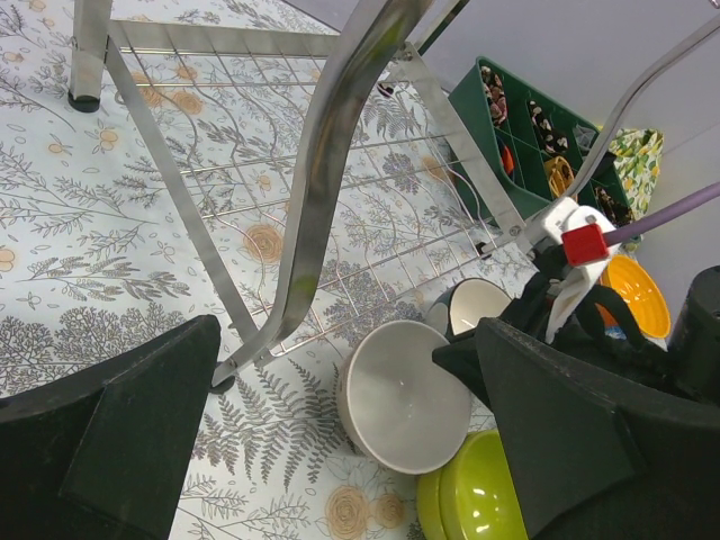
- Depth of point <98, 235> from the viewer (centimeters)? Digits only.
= 33.2
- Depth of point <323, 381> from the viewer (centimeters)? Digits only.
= 38.2
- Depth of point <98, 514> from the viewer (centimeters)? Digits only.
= 8.2
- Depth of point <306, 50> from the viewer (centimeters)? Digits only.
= 47.8
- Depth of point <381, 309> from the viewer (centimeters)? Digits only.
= 44.9
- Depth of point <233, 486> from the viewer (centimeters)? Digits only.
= 31.1
